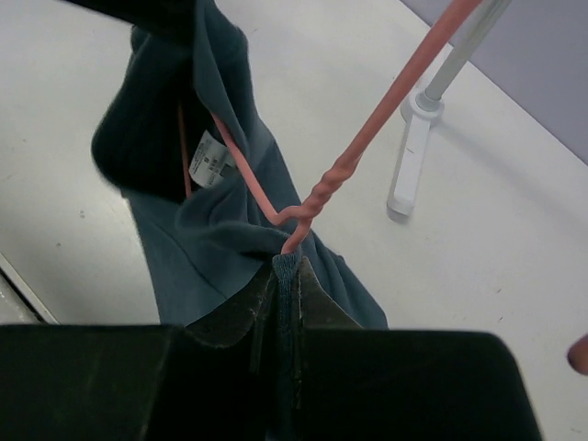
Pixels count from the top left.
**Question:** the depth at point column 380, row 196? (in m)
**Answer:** Point column 380, row 196 sits about 0.489 m away.

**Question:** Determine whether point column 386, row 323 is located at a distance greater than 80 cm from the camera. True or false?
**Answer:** false

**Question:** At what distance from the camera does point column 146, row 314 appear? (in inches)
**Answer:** 15.1 in or so.

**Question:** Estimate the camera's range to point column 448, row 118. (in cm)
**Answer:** 56.0 cm.

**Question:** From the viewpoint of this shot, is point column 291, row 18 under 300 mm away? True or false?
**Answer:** false

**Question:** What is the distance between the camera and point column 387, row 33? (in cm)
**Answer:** About 59.8 cm from the camera.

